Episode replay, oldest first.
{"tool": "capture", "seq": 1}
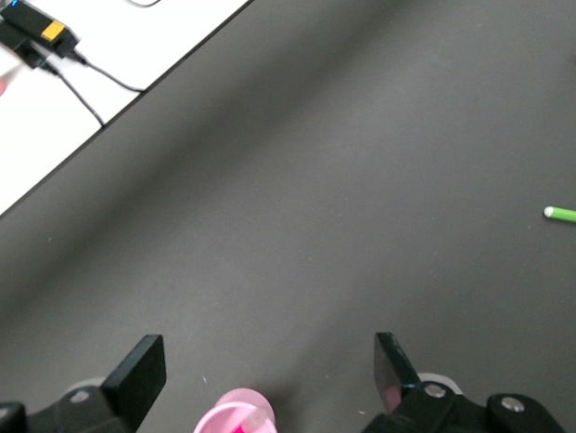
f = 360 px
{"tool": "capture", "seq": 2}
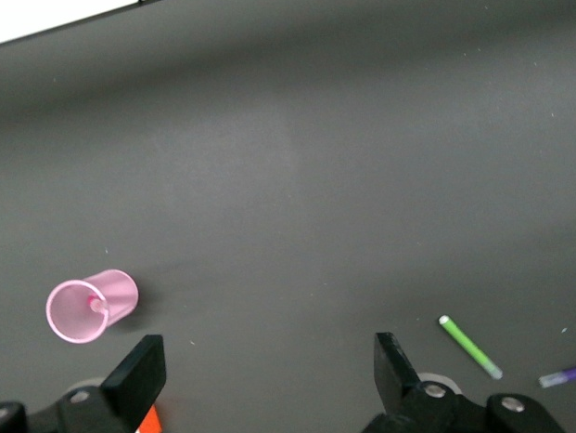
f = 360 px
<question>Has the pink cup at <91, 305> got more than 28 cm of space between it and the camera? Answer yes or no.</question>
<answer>yes</answer>
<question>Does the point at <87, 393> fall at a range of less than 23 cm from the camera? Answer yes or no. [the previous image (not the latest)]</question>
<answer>yes</answer>
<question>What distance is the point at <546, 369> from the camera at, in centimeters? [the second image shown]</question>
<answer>approximately 56.6 cm</answer>
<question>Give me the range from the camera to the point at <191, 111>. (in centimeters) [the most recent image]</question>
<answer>approximately 57.7 cm</answer>
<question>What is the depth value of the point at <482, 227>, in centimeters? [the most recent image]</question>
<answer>approximately 55.9 cm</answer>
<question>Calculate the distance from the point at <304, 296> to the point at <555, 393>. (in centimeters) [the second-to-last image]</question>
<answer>approximately 36.5 cm</answer>
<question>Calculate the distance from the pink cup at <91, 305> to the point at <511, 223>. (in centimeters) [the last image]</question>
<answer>approximately 67.8 cm</answer>
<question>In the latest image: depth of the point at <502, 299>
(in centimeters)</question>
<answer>approximately 56.4 cm</answer>
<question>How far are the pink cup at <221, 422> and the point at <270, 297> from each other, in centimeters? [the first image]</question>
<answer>approximately 16.2 cm</answer>
